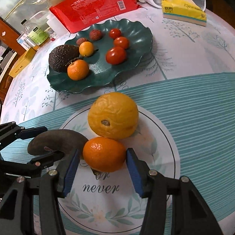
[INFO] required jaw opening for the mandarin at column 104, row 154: 46 mm
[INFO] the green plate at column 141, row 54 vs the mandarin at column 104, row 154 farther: The green plate
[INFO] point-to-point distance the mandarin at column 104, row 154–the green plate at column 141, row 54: 149 mm
